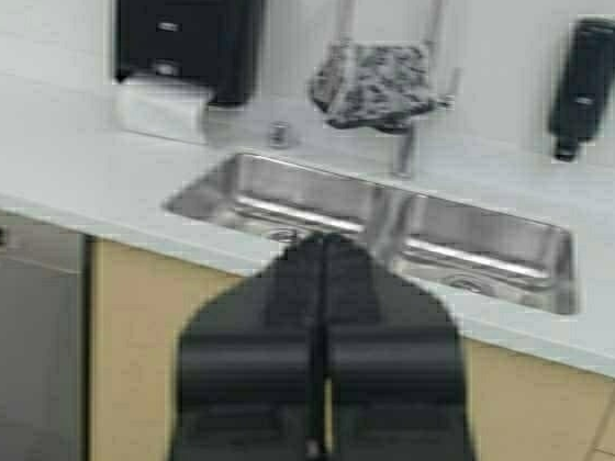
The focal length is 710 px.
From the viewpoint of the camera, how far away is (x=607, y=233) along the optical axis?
1.288 meters

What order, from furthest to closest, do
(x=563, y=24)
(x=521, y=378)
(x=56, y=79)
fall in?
(x=56, y=79) → (x=563, y=24) → (x=521, y=378)

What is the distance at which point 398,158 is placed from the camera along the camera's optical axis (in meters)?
1.395

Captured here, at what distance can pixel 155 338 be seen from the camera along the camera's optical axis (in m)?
1.178

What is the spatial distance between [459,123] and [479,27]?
190 mm

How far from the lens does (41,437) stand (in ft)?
4.406

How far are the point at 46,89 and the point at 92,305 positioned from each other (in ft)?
2.130

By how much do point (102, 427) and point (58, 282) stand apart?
0.296 meters

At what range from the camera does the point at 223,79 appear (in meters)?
1.354

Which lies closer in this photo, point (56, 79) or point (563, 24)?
point (563, 24)

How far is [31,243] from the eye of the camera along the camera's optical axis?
1.167 m

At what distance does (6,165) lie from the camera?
124.3cm

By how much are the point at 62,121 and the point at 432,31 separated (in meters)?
0.760

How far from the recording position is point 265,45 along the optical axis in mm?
1457

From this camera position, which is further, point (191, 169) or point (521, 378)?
point (191, 169)

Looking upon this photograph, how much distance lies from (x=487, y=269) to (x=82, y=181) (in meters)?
0.758

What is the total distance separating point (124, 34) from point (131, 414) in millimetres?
709

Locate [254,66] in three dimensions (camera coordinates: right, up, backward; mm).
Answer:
(-105, 325, -1398)

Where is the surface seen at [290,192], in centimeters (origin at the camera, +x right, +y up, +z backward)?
(-3.4, 7.7, -144.3)

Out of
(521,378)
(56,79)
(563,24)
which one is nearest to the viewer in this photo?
(521,378)

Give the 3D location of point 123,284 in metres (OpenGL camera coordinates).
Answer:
(-0.293, -0.087, -1.153)

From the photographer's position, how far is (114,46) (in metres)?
1.389
